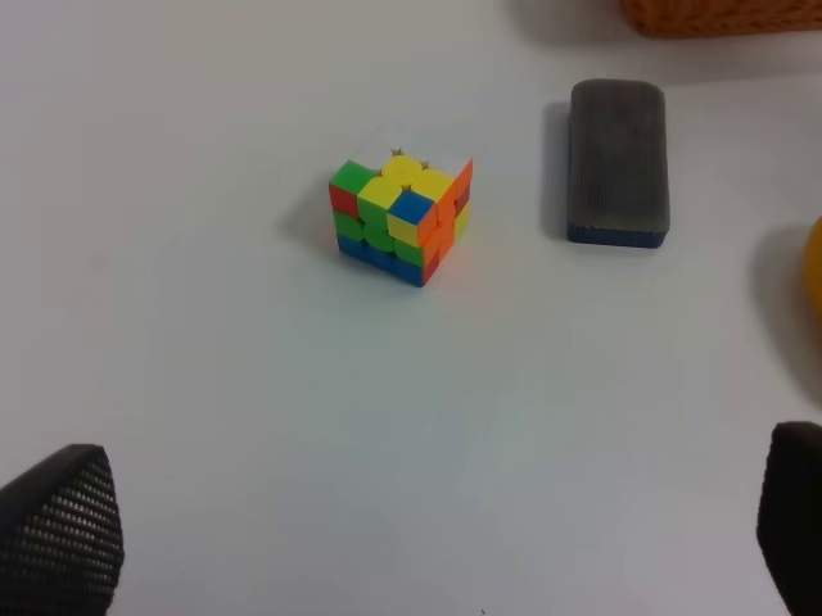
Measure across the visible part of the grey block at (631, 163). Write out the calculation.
Real span ≈ 4.3 cm
Edge pixels: (568, 163), (667, 163)
Apparent span = 667 − 568 = 99 px
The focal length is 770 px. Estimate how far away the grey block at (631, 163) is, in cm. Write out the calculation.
Depth = focal length × real span / apparent span = 770 × 4.3 / 99 = 33.4 cm
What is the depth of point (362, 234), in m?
0.316
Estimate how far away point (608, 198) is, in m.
0.335
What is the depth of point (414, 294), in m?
0.319
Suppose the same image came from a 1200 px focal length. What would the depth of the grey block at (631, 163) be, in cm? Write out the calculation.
Depth = focal length × real span / apparent span = 1200 × 4.3 / 99 = 52.1 cm
